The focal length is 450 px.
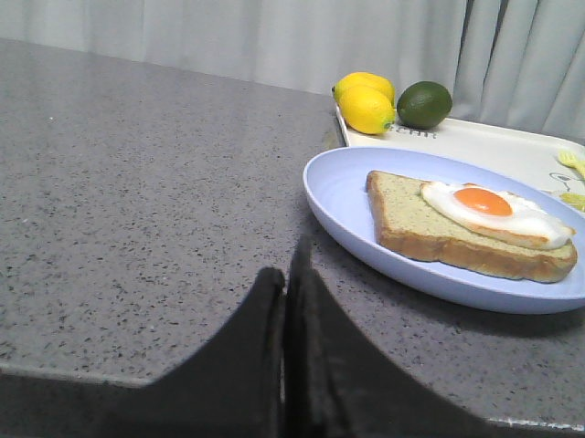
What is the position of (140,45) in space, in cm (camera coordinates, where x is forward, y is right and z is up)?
(72.2, -24.5, 24.6)

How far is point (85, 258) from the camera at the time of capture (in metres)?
0.248

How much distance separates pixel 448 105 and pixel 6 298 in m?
0.571

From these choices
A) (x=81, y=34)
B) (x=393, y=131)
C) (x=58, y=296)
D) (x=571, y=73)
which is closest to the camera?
(x=58, y=296)

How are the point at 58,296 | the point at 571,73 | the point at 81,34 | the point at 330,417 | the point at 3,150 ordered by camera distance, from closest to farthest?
1. the point at 330,417
2. the point at 58,296
3. the point at 3,150
4. the point at 81,34
5. the point at 571,73

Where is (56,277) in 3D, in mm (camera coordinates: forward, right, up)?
(230, -121, -40)

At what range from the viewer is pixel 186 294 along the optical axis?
0.235m

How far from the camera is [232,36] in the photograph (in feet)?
2.368

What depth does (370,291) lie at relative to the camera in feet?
0.872

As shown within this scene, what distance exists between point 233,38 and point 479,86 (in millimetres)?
419

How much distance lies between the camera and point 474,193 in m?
0.334

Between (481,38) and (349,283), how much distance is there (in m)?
0.612

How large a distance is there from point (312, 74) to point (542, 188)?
0.407 meters

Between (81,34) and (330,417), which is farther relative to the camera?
(81,34)

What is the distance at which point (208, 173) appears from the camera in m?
0.383

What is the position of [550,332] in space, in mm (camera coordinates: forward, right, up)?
(259, 147, -77)

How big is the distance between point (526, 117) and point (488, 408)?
717 mm

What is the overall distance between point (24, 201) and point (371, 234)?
0.764 feet

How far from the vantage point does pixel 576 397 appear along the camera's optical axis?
0.705 feet

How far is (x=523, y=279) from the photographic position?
0.300m

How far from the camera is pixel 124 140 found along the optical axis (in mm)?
419

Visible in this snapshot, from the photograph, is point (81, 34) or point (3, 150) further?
point (81, 34)

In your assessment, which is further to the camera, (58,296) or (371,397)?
(58,296)
